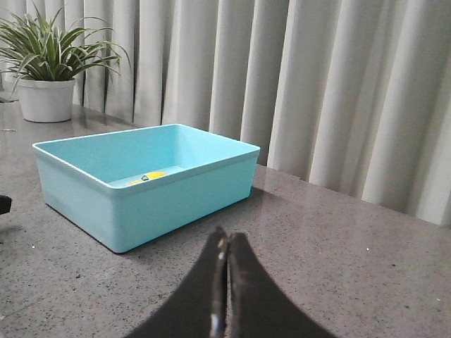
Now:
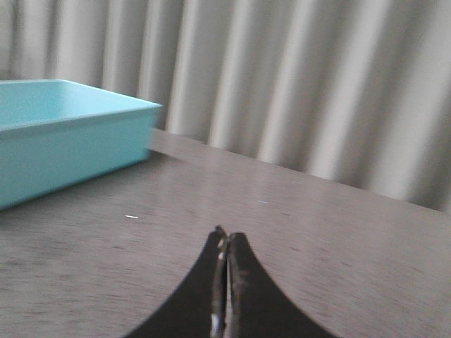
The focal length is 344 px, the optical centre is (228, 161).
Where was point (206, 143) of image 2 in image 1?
[304, 179]
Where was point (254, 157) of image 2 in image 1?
[354, 196]
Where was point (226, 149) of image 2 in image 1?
[325, 187]
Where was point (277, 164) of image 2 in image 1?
[379, 204]
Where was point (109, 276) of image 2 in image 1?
hidden
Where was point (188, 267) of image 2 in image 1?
hidden
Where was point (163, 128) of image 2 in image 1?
[264, 164]
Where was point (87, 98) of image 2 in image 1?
[198, 141]
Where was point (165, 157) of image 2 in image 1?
[266, 194]
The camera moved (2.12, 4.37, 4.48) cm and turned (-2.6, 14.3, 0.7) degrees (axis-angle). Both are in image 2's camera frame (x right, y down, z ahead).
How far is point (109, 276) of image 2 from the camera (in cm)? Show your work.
Match in image 1: hidden, so can't triangulate
Estimated depth ≈ 32.3 cm
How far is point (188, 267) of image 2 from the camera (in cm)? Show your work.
Match in image 1: hidden, so can't triangulate
Estimated depth ≈ 35.3 cm
